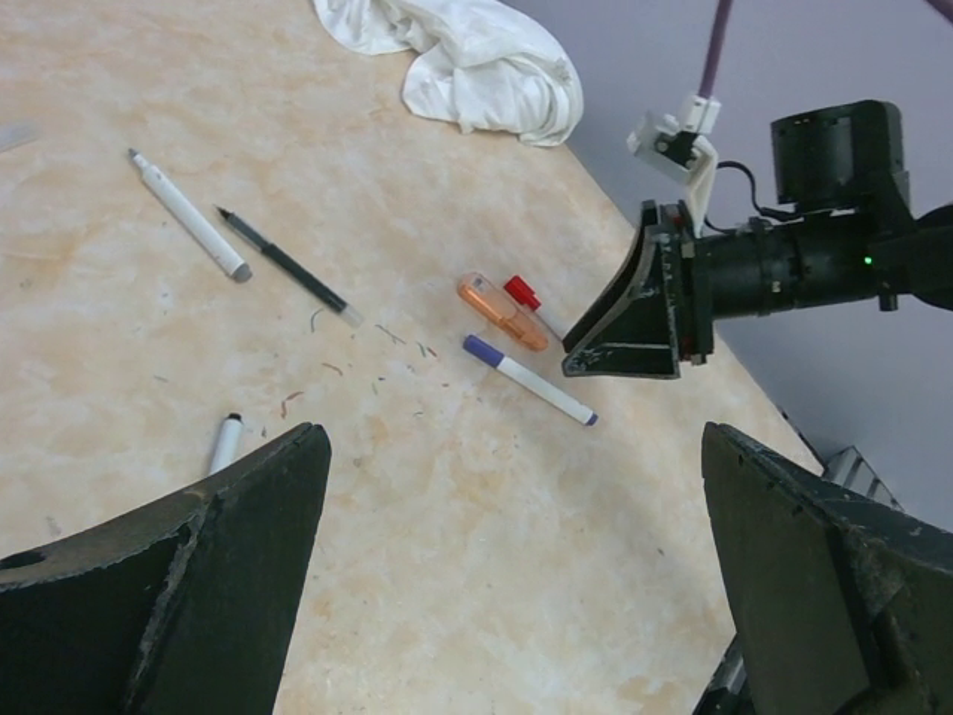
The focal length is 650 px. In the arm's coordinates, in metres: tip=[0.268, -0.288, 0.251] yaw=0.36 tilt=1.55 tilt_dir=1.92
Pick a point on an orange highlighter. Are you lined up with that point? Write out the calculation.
Orange highlighter: at (483, 297)
Spot straight below the gripper: (265, 664)
Offset right in the picture ≈ 0.100 m
Offset up in the picture ≈ 0.279 m
Picture right, in the arm's axes = (cos(yaw), sin(yaw)) = (cos(0.36), sin(0.36)) = (0.936, 0.352)
Picture up, in the arm's axes = (-sin(yaw), cos(yaw)) = (-0.352, 0.936)
Move = offset right × picture right + offset up × picture up = 0.100 × (0.936, 0.352) + 0.279 × (-0.352, 0.936) = (-0.005, 0.296) m
Target = tip + move = (0.268, -0.288) + (-0.005, 0.296) = (0.263, 0.008) m
Length of the move = √((-0.005)² + 0.296²) = 0.296 m
Lined up (within 0.02 m)? 0.296 ≥ 0.02, so no
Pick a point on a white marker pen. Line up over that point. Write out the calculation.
White marker pen: at (158, 185)
Spot straight below the gripper: (265, 664)
Offset right in the picture ≈ -0.135 m
Offset up in the picture ≈ 0.260 m
Picture right, in the arm's axes = (cos(yaw), sin(yaw)) = (cos(0.36), sin(0.36)) = (0.936, 0.352)
Picture up, in the arm's axes = (-sin(yaw), cos(yaw)) = (-0.352, 0.936)
Move = offset right × picture right + offset up × picture up = -0.135 × (0.936, 0.352) + 0.260 × (-0.352, 0.936) = (-0.218, 0.196) m
Target = tip + move = (0.268, -0.288) + (-0.218, 0.196) = (0.050, -0.092) m
Length of the move = √((-0.218)² + 0.196²) = 0.293 m
Lined up to begin with (within 0.02 m)? 0.293 ≥ 0.02, so no
